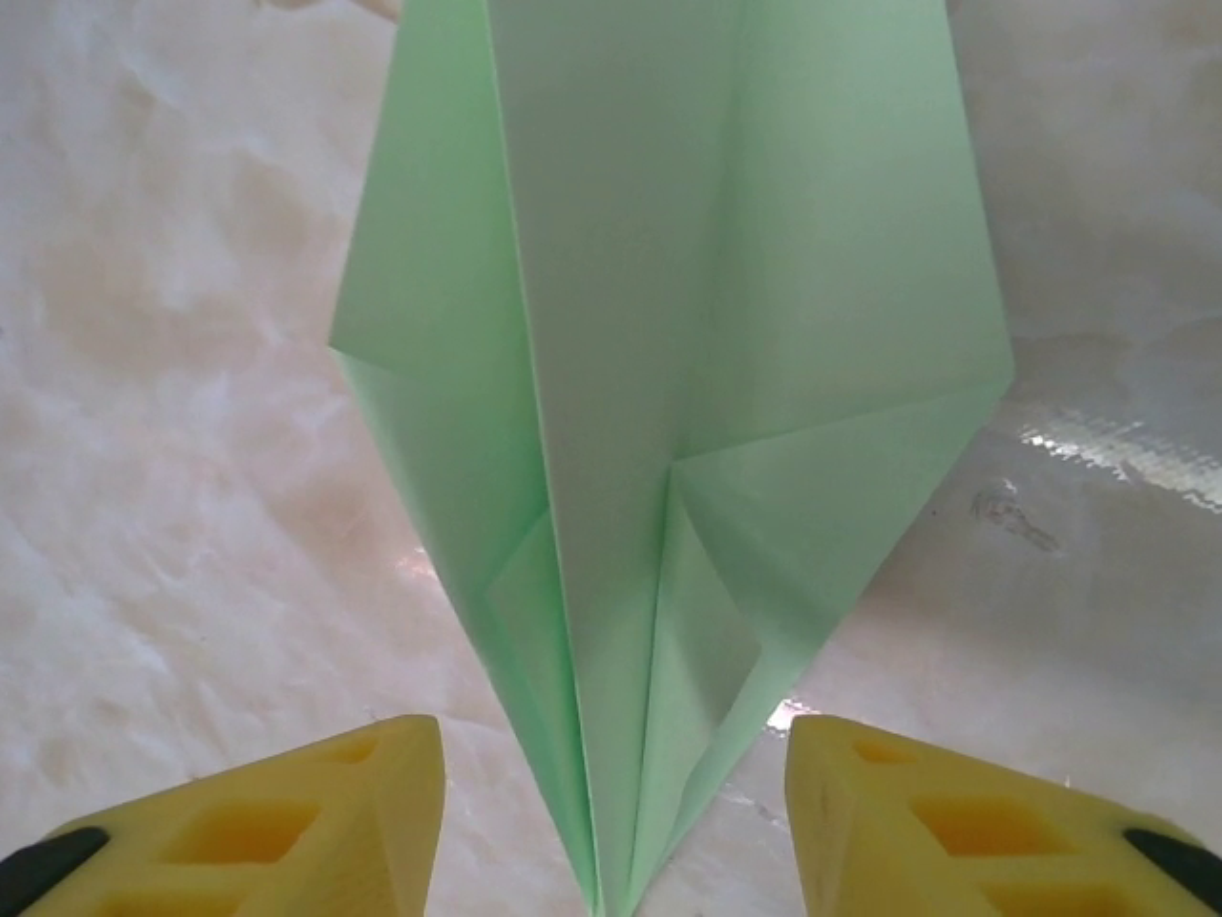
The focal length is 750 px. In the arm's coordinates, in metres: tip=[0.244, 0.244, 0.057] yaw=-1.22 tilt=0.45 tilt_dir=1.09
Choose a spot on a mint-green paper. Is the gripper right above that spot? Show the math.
Mint-green paper: at (669, 339)
Going straight down, the gripper lands at: (653, 693)
Offset right in the image ≈ 0.004 m
Offset up in the image ≈ 0.051 m
Image right, in the arm's axes = (cos(yaw), sin(yaw)) = (cos(-1.22), sin(-1.22)) = (0.344, -0.939)
Image up, in the arm's axes = (-sin(yaw), cos(yaw)) = (0.939, 0.344)
Move = offset right · image right + offset up · image up = 0.004 · (0.344, -0.939) + 0.051 · (0.939, 0.344) = (0.049, 0.014) m
Target = tip + move = (0.244, 0.244) + (0.049, 0.014) = (0.293, 0.258) m
Distance to move = √(0.049² + 0.014²) = 0.051 m
Lined up (within 0.02 m)? 0.051 ≥ 0.02, so no
